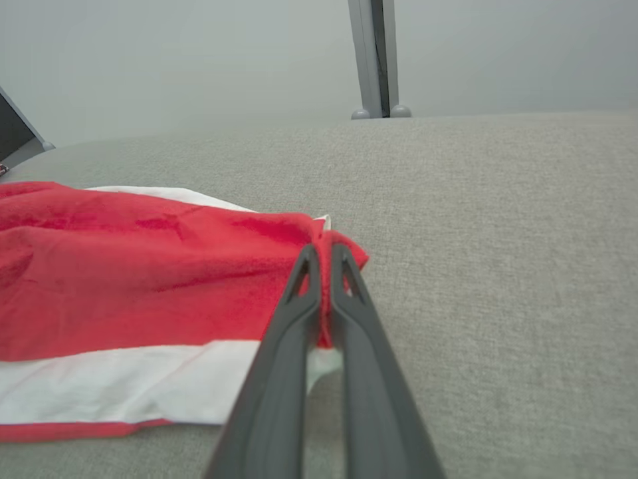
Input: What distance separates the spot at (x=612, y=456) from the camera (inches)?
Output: 4.3 in
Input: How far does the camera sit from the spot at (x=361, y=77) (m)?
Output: 0.593 m
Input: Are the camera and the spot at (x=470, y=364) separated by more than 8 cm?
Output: yes
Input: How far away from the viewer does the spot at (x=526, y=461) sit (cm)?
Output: 11.5 cm
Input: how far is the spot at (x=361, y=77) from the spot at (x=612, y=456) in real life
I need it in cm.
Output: 61.7 cm
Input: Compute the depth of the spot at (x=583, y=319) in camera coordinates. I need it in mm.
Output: 145 mm
